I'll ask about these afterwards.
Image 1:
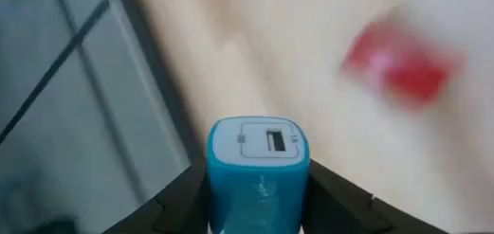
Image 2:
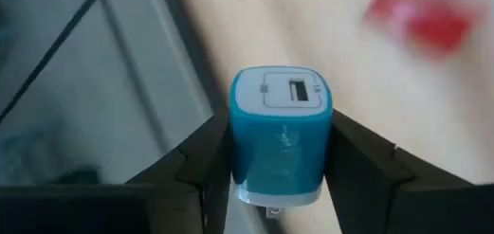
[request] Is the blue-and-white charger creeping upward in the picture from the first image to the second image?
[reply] yes
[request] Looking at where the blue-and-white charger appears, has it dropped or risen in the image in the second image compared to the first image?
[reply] risen
